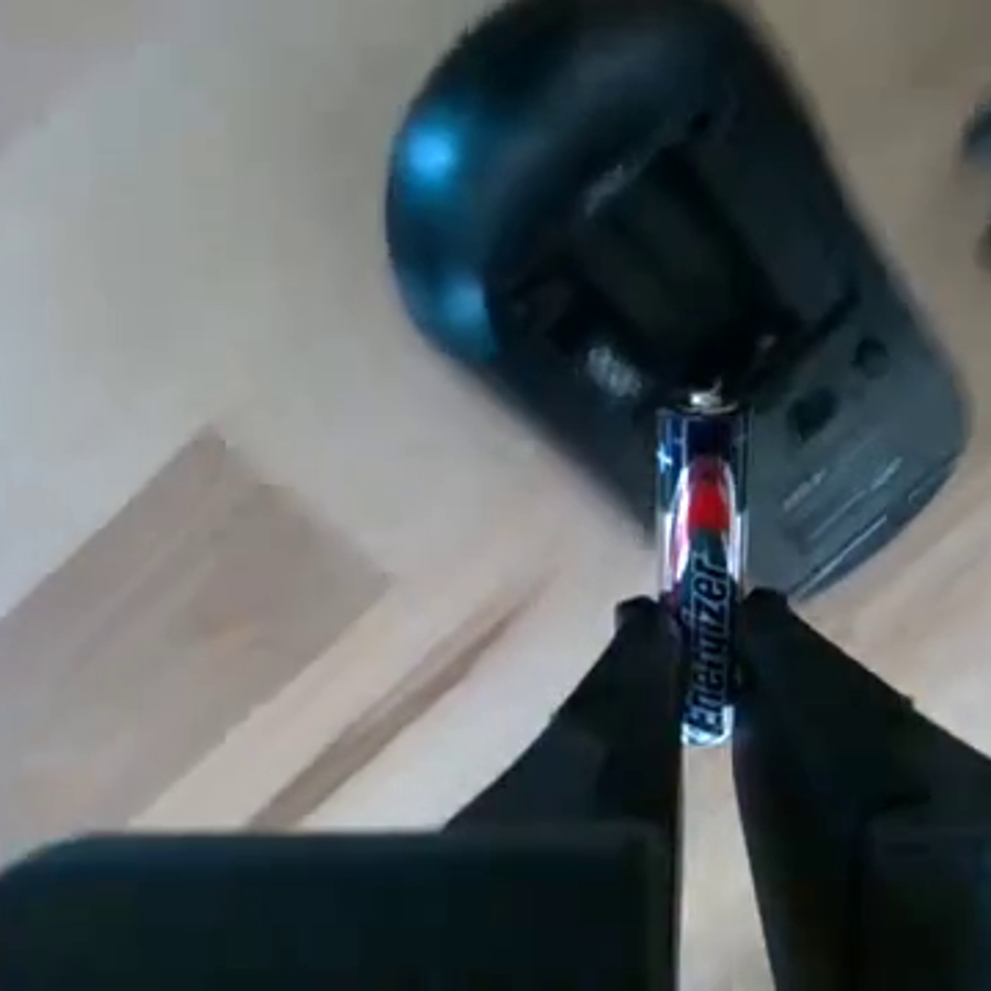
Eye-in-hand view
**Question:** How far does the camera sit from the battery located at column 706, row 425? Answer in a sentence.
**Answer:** The battery located at column 706, row 425 sits 9.8 centimeters from the camera.

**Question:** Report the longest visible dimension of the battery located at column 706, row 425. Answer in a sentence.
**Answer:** Based on the photo, the length of the battery located at column 706, row 425 is estimated at 3.8 centimeters.

